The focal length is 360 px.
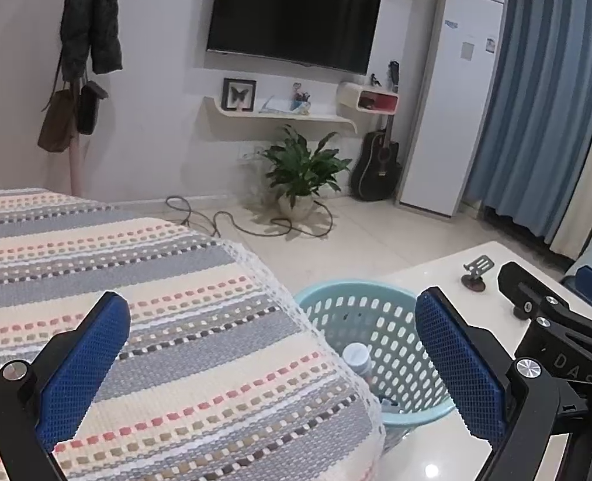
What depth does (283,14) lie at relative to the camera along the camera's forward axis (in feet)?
5.352

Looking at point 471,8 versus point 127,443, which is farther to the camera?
point 471,8

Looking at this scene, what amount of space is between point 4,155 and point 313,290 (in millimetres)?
1685

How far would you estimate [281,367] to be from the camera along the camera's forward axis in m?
0.301

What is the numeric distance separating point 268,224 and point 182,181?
53.9 cm

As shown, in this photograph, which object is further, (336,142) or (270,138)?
(336,142)

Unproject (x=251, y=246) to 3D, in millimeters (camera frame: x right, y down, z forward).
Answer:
(-221, 30, 1798)

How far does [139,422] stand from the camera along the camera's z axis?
217mm

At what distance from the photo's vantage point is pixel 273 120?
6.585 ft

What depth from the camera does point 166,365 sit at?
0.891 feet

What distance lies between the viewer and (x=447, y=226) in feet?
8.138

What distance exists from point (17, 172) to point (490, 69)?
291.6 cm

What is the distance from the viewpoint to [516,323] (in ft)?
3.042

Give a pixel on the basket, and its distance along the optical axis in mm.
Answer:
[360,310], 577 mm

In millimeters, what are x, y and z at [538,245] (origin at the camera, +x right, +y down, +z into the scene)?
(1870, 98, 2323)

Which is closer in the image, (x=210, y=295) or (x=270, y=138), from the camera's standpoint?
(x=210, y=295)

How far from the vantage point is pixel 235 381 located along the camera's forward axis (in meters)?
0.276

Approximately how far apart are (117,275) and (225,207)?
1.782 m
